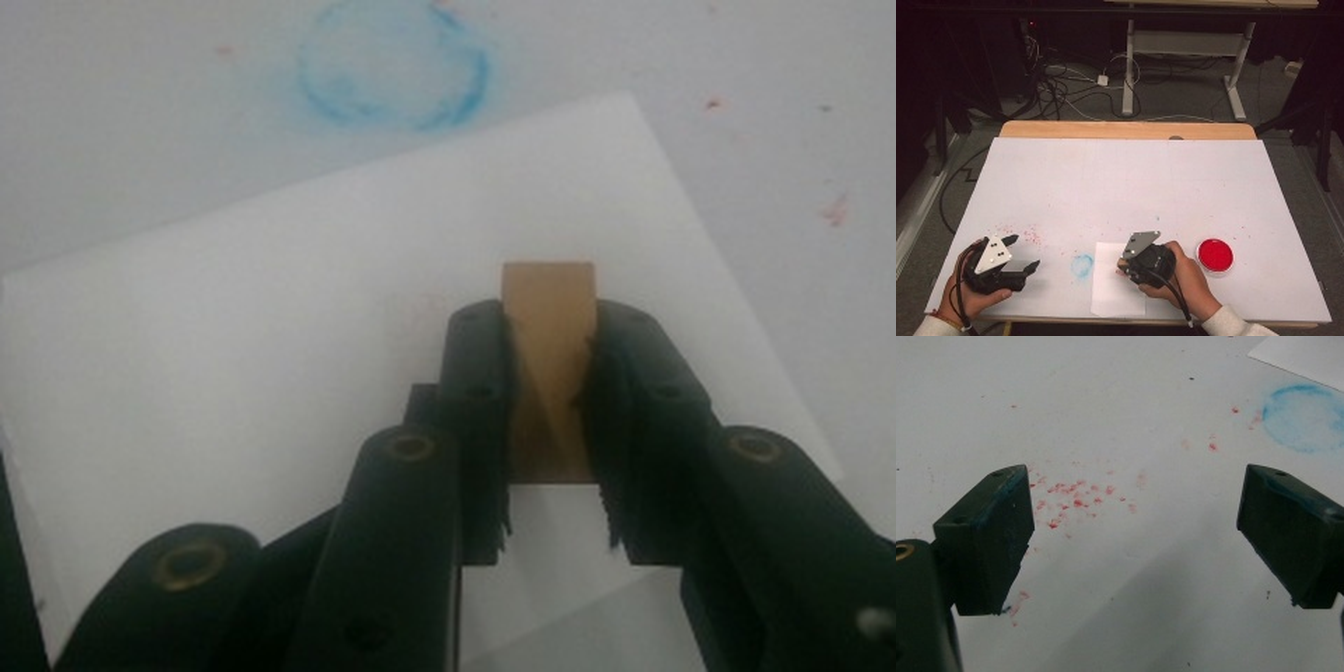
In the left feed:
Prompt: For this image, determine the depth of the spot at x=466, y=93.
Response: 15.6 cm

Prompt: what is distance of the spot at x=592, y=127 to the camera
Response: 15.4 cm

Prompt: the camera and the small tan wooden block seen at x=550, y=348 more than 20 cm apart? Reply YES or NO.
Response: NO

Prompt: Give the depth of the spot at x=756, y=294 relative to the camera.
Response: 14.0 cm

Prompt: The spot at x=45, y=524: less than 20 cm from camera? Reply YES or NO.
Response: YES

